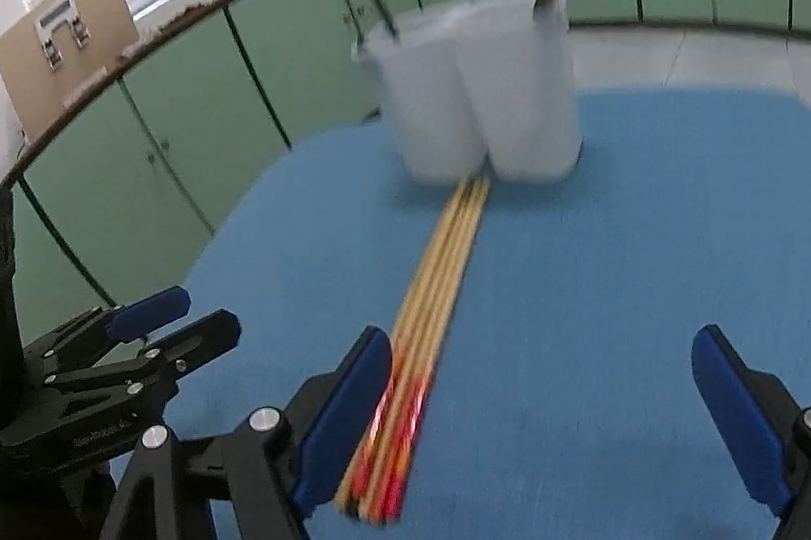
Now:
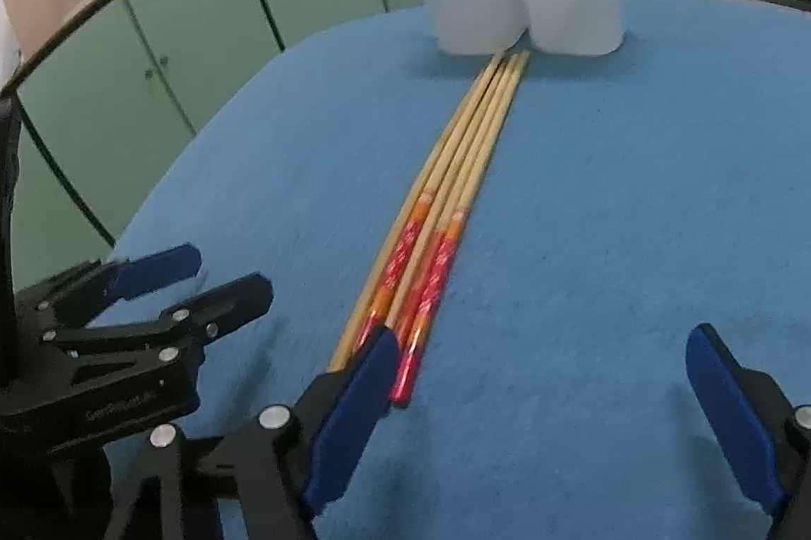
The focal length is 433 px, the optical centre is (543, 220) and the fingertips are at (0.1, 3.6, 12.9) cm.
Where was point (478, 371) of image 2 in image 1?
[461, 490]
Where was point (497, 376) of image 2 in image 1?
[478, 495]
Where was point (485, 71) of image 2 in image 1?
[450, 206]
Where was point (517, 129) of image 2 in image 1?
[481, 268]
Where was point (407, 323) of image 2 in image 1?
[393, 457]
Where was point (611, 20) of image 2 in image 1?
[565, 137]
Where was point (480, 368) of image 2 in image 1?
[462, 488]
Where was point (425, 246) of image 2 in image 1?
[404, 395]
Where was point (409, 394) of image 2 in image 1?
[399, 511]
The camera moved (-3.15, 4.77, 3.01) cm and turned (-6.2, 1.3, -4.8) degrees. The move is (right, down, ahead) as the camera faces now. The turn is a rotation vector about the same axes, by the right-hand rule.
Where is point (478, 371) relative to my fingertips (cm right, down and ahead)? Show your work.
In image 1: (461, 490)
Lens distortion: too large to triangulate
Estimated depth ≈ 14.1 cm
Right of the camera ≈ -2.2 cm
Down from the camera ≈ 5.2 cm
From the fingertips = (right, down, depth) - fingertips = (-2.2, 5.2, 14.1) - (0.1, 3.6, 12.9) = (-2.3, 1.6, 1.2) cm
Would the fingertips close on that exact spot? maybe
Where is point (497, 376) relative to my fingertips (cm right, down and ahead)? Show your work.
In image 1: (478, 495)
Lens distortion: too large to triangulate
Estimated depth ≈ 13.9 cm
Right of the camera ≈ -1.5 cm
Down from the camera ≈ 5.2 cm
From the fingertips = (right, down, depth) - fingertips = (-1.5, 5.2, 13.9) - (0.1, 3.6, 12.9) = (-1.6, 1.6, 1.0) cm
Would the fingertips close on that exact spot? no
